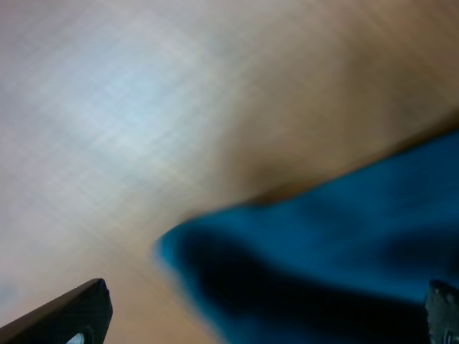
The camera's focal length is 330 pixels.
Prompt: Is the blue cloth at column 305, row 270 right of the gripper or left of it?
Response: right

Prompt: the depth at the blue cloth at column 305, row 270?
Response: 14.2 cm

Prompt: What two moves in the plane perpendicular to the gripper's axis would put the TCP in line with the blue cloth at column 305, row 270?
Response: right by 1.7 cm; down by 2.6 cm

